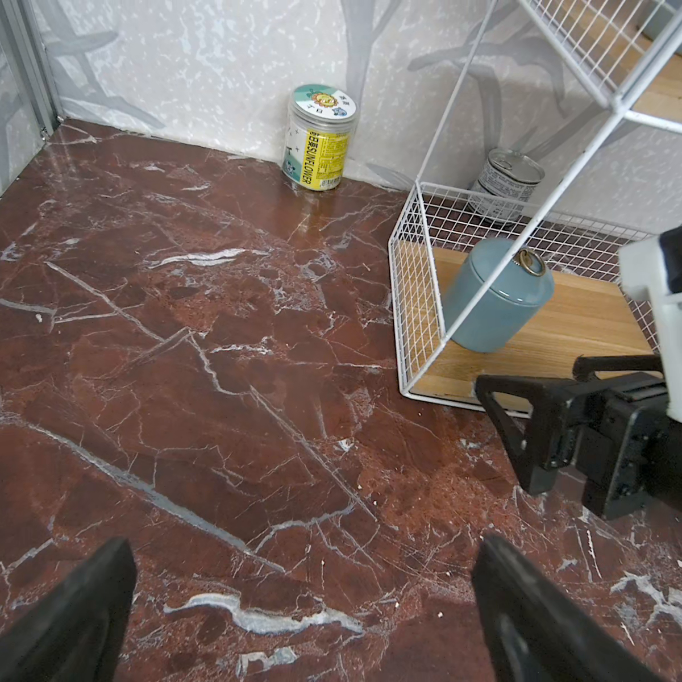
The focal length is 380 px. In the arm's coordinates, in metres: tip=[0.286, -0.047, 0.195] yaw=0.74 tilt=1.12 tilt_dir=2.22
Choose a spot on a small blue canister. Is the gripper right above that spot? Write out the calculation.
Small blue canister: pixel (523, 287)
Spot straight below the gripper: (246, 610)
Gap right in the image ~ 0.202 m
Gap up in the image ~ 0.205 m
Image right, in the arm's axes = (cos(yaw), sin(yaw)) = (cos(0.74), sin(0.74)) = (0.738, 0.674)
Image up, in the arm's axes = (-sin(yaw), cos(yaw)) = (-0.674, 0.738)
Move = gap right * image right + gap up * image up = 0.202 * (0.738, 0.674) + 0.205 * (-0.674, 0.738) = (0.011, 0.287) m
Target = tip + move = (0.286, -0.047) + (0.011, 0.287) = (0.297, 0.240) m
Length of the move = sqrt(0.011**2 + 0.287**2) = 0.287 m
Lined up (within 0.02 m)? 0.287 >= 0.02, so no
